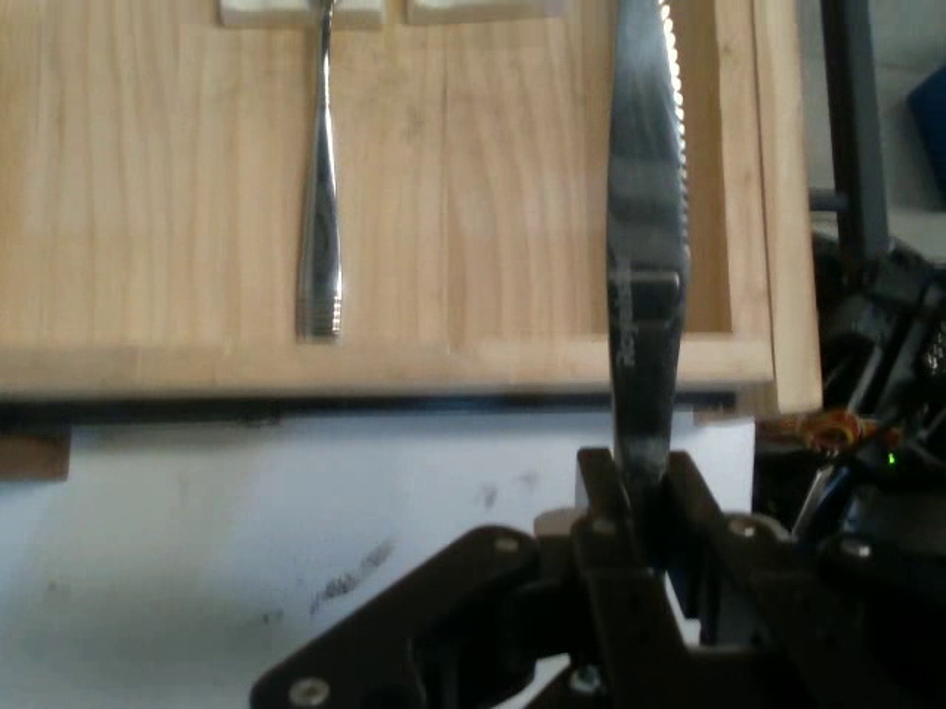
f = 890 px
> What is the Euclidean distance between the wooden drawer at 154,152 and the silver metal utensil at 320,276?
It's about 0.096 m.
